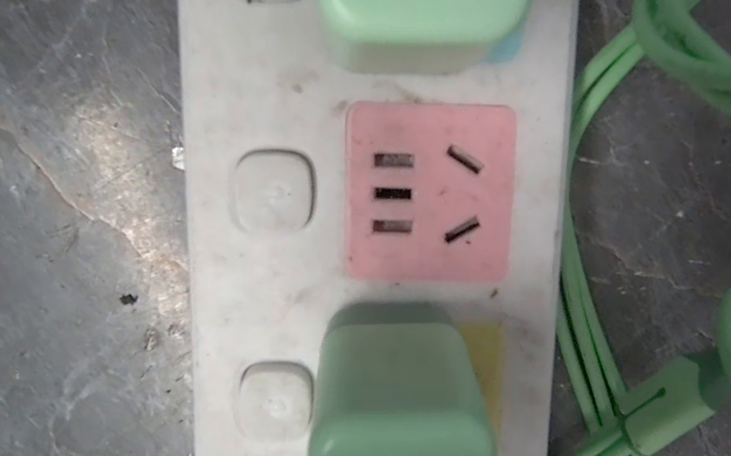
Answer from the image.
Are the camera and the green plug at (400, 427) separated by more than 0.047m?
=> yes
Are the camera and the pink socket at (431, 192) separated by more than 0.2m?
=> no
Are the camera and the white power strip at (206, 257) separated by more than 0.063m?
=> yes
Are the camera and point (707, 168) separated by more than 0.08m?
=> yes
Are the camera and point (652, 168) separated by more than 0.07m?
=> yes
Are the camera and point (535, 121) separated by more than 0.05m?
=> yes
